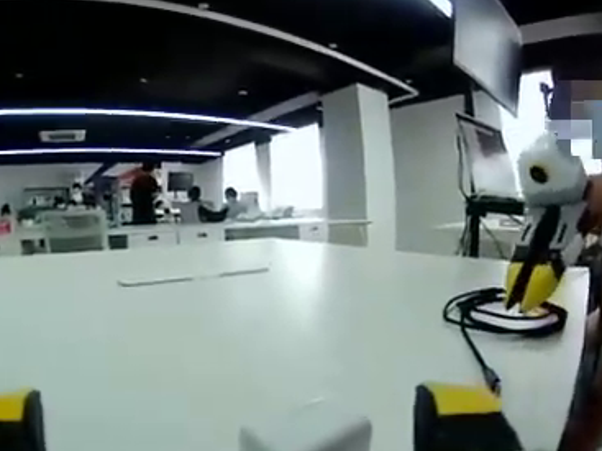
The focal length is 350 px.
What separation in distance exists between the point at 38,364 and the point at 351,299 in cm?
37.7

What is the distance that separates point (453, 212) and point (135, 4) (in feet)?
15.555

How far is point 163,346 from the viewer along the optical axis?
0.923 ft

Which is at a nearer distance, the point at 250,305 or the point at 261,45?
the point at 250,305

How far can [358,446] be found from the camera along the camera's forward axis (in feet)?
0.395

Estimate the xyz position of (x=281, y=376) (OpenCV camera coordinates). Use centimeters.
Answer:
(-1.1, 11.2, 24.0)

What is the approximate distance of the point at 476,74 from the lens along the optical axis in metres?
0.812

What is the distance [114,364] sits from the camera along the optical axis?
0.232 metres

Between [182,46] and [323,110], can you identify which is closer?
[182,46]

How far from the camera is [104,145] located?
522.3 centimetres

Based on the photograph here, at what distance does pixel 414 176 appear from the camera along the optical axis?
531.3cm

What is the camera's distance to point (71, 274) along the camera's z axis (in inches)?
22.93

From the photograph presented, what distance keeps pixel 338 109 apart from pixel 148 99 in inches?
110.63

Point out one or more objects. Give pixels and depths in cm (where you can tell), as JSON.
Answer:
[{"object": "white bench", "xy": [102, 333], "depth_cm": 29.8}, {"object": "coil", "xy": [504, 314]}]

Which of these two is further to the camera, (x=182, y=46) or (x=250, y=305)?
(x=182, y=46)

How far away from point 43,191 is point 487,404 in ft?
21.488

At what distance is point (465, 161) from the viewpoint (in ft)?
3.061

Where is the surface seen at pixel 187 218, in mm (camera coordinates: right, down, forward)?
(-1265, -77, 3736)
